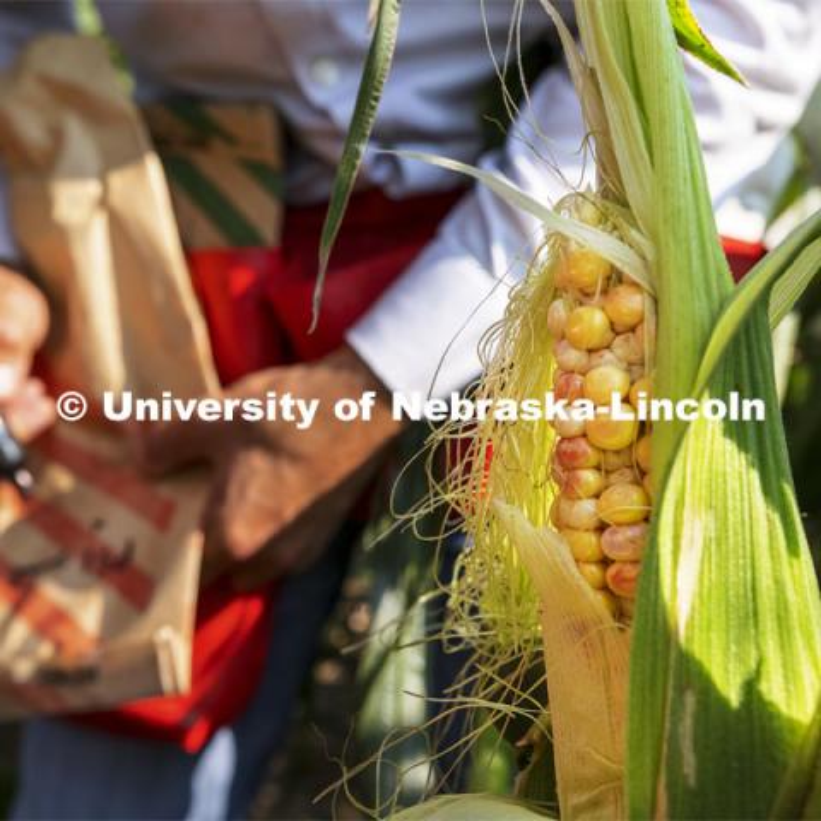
**What's the minimum gripper opening that fits around the corn kernel at pixel 623,505? I need it in m. Return JSON.**
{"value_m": 0.010}

**I'd like the distance from the camera to the corn kernel at pixel 623,505. I need it in m. Return JSON.**
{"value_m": 0.414}

